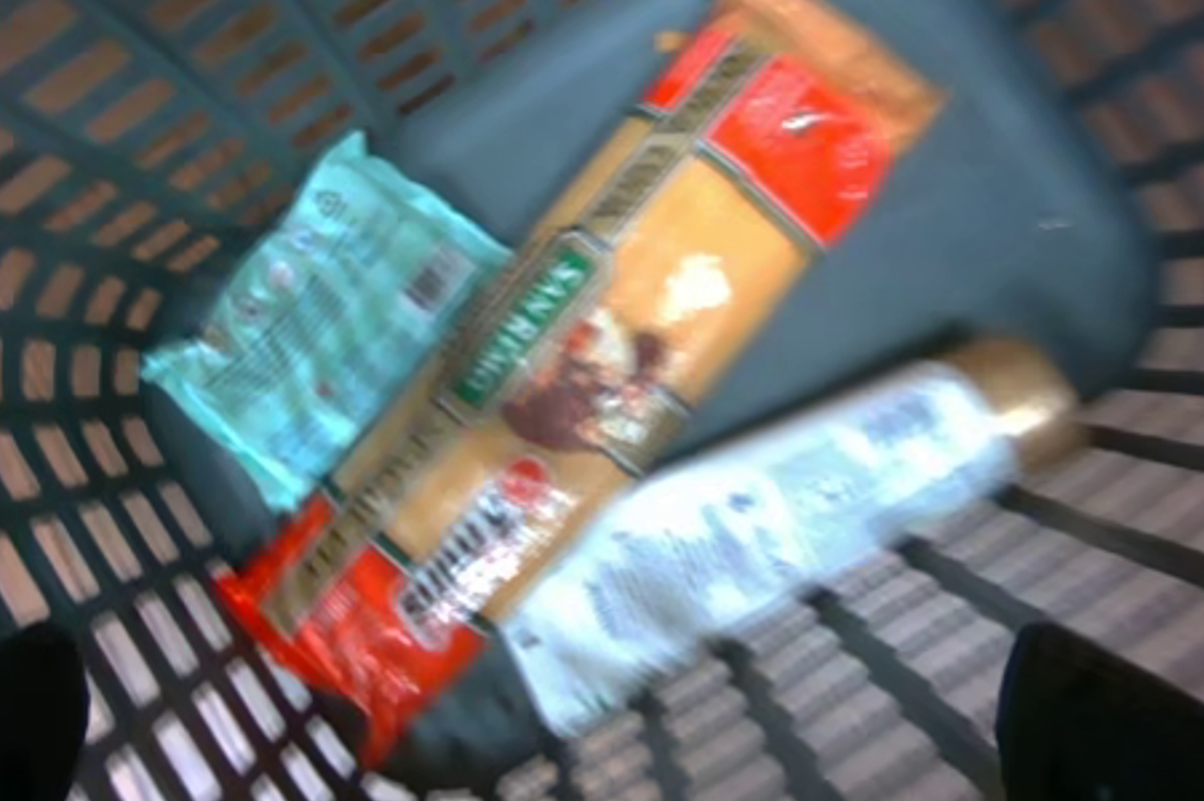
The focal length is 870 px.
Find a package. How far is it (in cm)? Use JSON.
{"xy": [730, 180], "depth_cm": 31.1}
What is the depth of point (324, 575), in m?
0.309
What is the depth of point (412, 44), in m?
0.289
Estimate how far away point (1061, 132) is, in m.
0.325
